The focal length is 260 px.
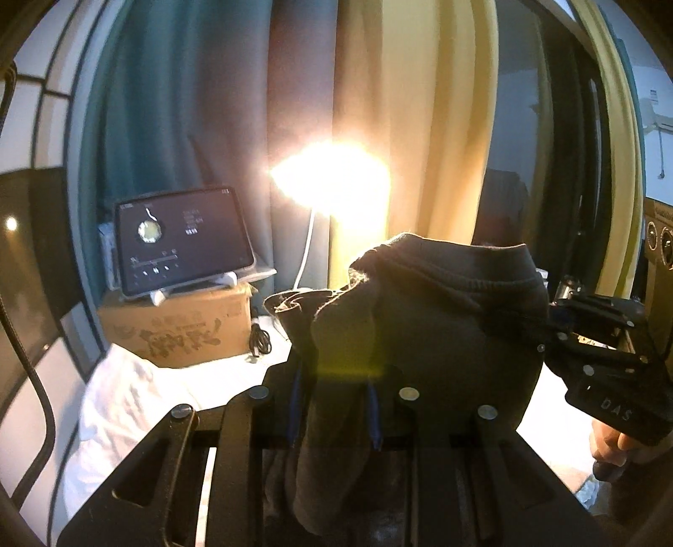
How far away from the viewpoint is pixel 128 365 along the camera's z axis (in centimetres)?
25.5

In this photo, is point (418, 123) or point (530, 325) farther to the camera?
point (418, 123)

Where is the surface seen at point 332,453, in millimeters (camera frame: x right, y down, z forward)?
(-1, 68, 83)

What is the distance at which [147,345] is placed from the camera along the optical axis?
33.2 cm

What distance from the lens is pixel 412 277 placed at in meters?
0.12

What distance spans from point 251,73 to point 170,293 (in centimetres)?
39.1

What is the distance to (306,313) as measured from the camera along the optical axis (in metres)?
0.11

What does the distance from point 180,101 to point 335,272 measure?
500mm

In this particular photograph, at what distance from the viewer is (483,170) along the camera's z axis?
1.497 feet

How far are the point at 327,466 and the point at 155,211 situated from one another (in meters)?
0.46

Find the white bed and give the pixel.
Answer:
(126, 404)

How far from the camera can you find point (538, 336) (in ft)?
0.33

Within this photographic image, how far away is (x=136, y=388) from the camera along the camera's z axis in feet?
0.79

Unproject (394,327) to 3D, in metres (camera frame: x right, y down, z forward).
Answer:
(0.027, 0.023, 0.116)

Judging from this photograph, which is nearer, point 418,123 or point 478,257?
point 478,257

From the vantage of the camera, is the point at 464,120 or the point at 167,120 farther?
the point at 464,120

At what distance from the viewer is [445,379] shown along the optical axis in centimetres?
11.2

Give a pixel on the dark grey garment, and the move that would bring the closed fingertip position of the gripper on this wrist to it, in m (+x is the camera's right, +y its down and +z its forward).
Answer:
(425,336), offset (0.043, -0.007, -0.014)

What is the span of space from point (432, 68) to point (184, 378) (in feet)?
2.43
